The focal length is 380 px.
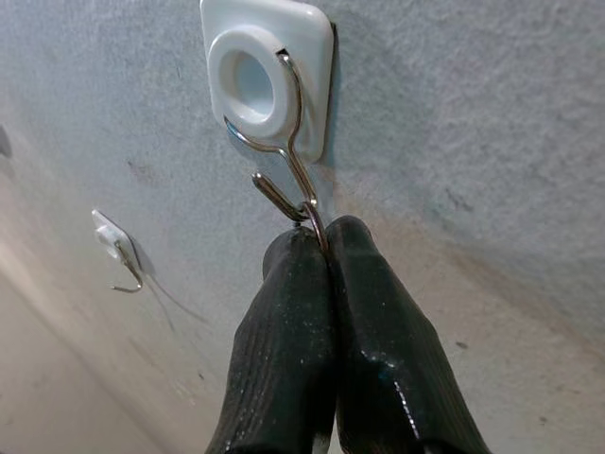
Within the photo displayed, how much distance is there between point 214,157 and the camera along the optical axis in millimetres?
145

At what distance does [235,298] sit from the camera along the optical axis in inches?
8.14

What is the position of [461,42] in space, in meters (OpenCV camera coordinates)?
(0.031, -0.035, 0.073)

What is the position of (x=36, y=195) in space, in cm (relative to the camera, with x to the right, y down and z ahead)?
(-24.6, -2.5, 34.6)

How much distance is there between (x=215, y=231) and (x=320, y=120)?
0.316 ft

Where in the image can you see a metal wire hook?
(273, 195)

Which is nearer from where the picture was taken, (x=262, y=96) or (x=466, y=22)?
(x=466, y=22)

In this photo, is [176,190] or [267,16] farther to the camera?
[176,190]

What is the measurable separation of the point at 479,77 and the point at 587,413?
0.329 ft

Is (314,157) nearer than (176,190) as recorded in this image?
Yes

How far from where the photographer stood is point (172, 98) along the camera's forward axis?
14.0 centimetres

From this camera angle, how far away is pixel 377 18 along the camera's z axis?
8.0 centimetres

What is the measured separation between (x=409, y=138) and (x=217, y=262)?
132 mm

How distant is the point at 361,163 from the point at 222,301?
0.481 ft

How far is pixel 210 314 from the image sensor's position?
9.72 inches

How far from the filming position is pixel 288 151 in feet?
0.352

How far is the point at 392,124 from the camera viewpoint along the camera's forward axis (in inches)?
3.63

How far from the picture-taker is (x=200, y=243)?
0.642 feet
